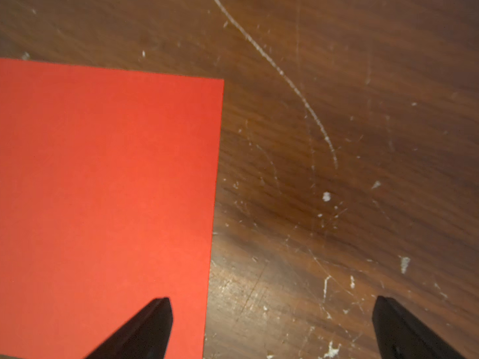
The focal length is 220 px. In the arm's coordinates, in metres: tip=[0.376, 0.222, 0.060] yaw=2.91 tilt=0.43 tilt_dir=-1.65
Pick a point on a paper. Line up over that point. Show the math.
Paper: pixel (79, 154)
Where the gripper would land: (270, 271)
Error right in the picture ≈ -0.123 m
Error up in the picture ≈ 0.068 m
Picture right, in the arm's axes = (cos(yaw), sin(yaw)) = (cos(2.91), sin(2.91)) = (-0.973, 0.230)
Picture up, in the arm's axes = (-sin(yaw), cos(yaw)) = (-0.230, -0.973)
Move = error right × picture right + error up × picture up = -0.123 × (-0.973, 0.230) + 0.068 × (-0.230, -0.973) = (0.104, -0.094) m
New position = tip + move = (0.376, 0.222) + (0.104, -0.094) = (0.480, 0.128) m
Distance to move = √(0.104² + (-0.094)²) = 0.140 m
Lined up to begin with (within 0.02 m)? 0.140 ≥ 0.02, so no
